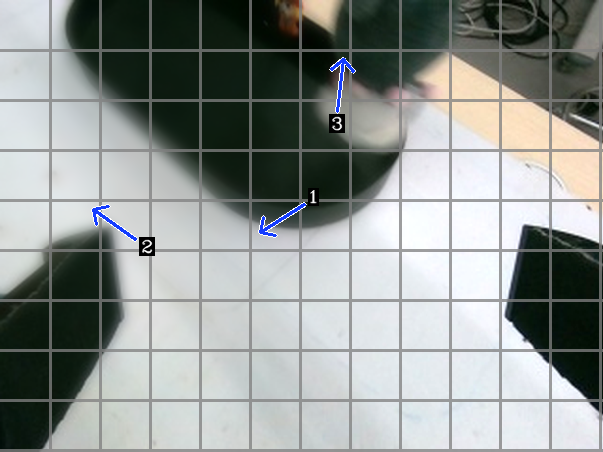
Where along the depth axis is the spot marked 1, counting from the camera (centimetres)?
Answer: Maybe 27.3 cm.
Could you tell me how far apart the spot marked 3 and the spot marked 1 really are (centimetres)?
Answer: That's roughly 11.8 cm.
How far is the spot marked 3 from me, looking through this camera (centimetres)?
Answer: Its depth is about 22.1 cm.
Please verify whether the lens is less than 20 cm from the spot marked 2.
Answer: no
